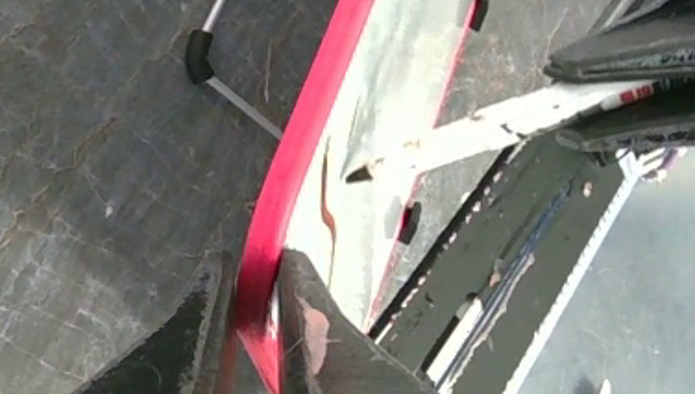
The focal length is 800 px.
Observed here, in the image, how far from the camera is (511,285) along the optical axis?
570mm

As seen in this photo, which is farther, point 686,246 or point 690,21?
point 686,246

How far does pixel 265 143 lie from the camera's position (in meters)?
0.413

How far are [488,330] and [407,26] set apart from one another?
385 millimetres

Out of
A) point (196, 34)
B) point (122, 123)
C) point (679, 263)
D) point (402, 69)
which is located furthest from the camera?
point (679, 263)

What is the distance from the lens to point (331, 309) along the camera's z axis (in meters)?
0.114

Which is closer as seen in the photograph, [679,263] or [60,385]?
[60,385]

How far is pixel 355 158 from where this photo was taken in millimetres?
185

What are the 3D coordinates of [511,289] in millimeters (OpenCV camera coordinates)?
(111, 63, 570)

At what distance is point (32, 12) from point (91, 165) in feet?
0.228

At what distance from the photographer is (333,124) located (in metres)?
0.149

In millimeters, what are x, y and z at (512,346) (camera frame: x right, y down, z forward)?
(112, 103, 570)

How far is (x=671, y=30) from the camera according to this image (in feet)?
0.613

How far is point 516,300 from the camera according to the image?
575mm

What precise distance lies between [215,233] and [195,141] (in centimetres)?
4.6

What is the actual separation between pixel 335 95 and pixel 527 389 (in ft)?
1.578

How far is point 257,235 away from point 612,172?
59.6 centimetres

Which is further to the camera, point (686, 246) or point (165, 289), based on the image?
point (686, 246)

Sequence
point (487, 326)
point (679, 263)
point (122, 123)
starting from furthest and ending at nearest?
point (679, 263) → point (487, 326) → point (122, 123)

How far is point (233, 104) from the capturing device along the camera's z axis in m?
0.398

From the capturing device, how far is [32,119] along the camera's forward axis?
1.051 ft

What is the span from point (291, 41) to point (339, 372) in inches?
13.90

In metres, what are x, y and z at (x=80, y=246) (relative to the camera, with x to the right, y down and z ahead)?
(-0.116, 0.022, 0.336)
